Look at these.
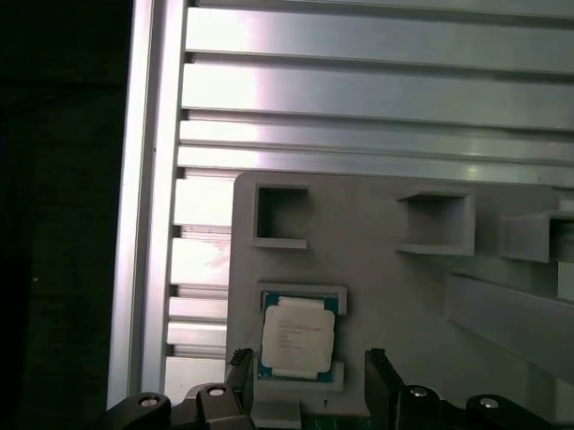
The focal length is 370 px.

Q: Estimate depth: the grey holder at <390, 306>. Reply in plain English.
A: From the viewpoint of this photo, the grey holder at <390, 306> is 24.3cm away.
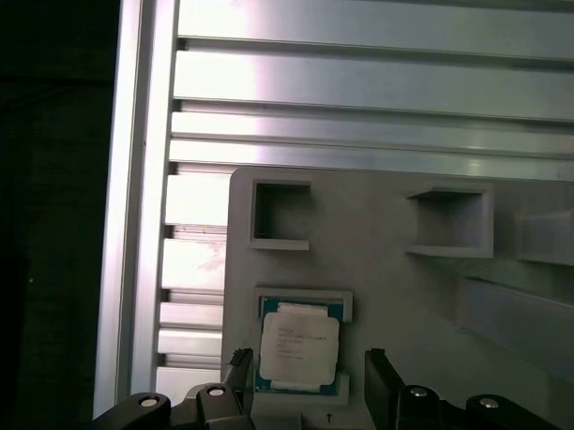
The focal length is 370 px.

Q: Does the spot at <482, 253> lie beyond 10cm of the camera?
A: yes
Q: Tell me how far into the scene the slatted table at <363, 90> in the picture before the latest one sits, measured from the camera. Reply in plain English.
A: The slatted table at <363, 90> in the picture before the latest one appears at a camera distance of 25.4cm.
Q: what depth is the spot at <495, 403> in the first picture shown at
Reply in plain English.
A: Seen from the camera, the spot at <495, 403> in the first picture shown lies at a depth of 10.7cm.
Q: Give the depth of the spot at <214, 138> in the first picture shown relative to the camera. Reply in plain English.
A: From the look of it, the spot at <214, 138> in the first picture shown is 25.4cm from the camera.
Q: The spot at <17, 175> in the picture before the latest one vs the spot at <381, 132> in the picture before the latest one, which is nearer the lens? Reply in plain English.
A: Of the spot at <381, 132> in the picture before the latest one and the spot at <17, 175> in the picture before the latest one, the one nearer the lens is the spot at <381, 132> in the picture before the latest one.
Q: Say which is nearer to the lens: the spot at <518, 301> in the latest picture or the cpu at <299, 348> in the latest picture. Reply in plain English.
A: Looking at the spot at <518, 301> in the latest picture and the cpu at <299, 348> in the latest picture, the camera sits closer to the spot at <518, 301> in the latest picture.
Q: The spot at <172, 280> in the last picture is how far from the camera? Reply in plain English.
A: From the look of it, the spot at <172, 280> in the last picture is 23.2cm from the camera.
